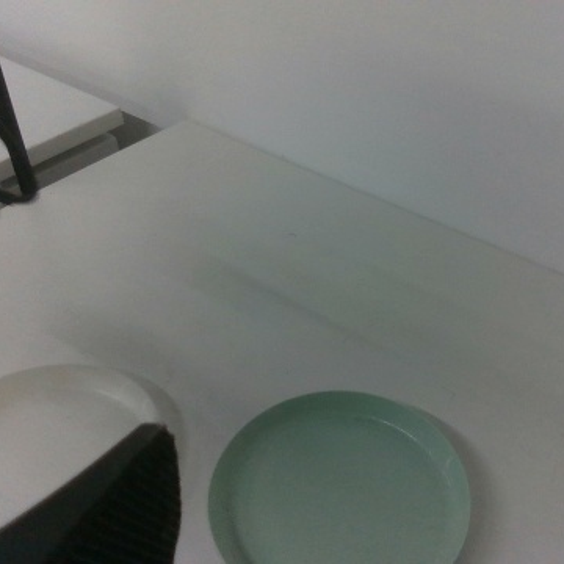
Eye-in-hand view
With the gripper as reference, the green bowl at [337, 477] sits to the left.
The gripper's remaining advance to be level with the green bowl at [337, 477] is 347 millimetres.
